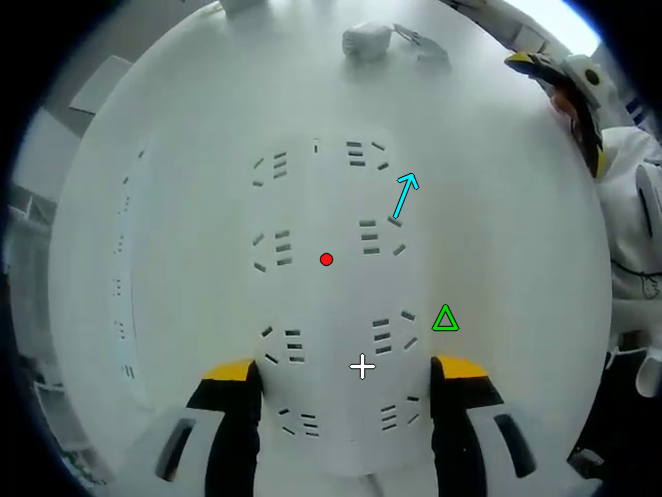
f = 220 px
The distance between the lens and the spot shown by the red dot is 0.091m.
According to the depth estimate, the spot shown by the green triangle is 0.121m from the camera.
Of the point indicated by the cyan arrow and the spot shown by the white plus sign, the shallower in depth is the spot shown by the white plus sign.
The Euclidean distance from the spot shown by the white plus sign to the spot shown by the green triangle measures 0.067m.
